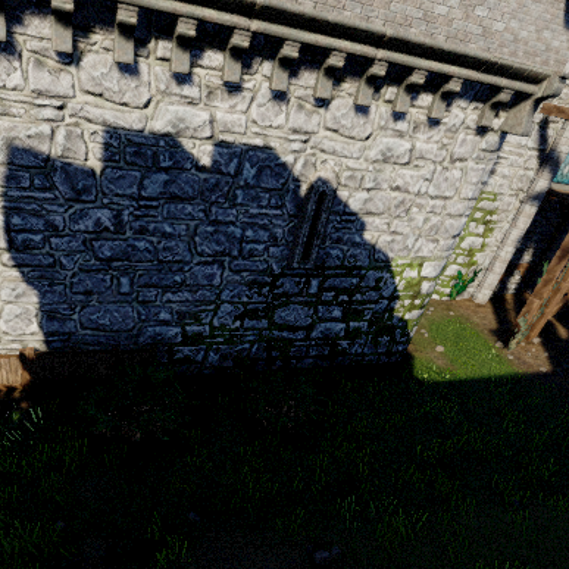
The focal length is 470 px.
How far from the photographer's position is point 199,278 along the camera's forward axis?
11.4m

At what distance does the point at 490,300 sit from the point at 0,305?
19.7 meters

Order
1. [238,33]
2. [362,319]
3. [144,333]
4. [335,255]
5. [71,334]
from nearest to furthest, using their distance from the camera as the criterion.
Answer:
[238,33] < [71,334] < [144,333] < [335,255] < [362,319]

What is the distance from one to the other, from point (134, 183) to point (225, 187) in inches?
77.5

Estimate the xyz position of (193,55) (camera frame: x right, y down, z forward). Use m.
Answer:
(-1.73, -4.11, 9.18)

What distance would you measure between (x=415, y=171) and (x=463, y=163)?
4.68 ft

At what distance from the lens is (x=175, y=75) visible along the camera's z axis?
919 centimetres

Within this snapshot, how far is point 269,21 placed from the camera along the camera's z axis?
30.0ft

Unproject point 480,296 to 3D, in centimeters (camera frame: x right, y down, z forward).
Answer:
(842, 69, 2181)

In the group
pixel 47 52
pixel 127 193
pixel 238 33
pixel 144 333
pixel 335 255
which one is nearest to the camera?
pixel 47 52

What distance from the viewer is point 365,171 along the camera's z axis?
11.9 meters

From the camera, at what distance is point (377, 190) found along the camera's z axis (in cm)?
1231

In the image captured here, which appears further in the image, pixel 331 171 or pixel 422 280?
pixel 422 280

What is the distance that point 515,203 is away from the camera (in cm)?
2046

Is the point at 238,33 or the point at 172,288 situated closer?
the point at 238,33

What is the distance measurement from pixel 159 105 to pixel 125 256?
315 cm

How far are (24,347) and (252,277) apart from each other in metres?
5.70

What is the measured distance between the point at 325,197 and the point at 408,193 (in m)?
2.41

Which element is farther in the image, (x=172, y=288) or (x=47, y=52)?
(x=172, y=288)

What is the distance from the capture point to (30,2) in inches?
307

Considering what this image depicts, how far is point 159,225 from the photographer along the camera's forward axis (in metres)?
10.3

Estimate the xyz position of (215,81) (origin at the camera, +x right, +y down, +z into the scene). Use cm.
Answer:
(-138, -379, 954)

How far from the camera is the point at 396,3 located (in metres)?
9.86
